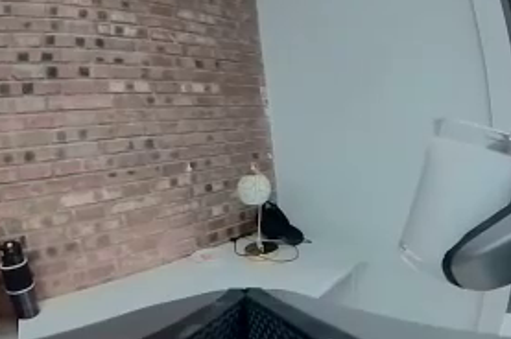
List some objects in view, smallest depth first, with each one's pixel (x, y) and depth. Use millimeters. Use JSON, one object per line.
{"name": "black water bottle", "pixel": [17, 277], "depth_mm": 668}
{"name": "white table lamp", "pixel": [255, 188], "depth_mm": 1031}
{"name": "black bag", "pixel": [275, 225], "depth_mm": 1292}

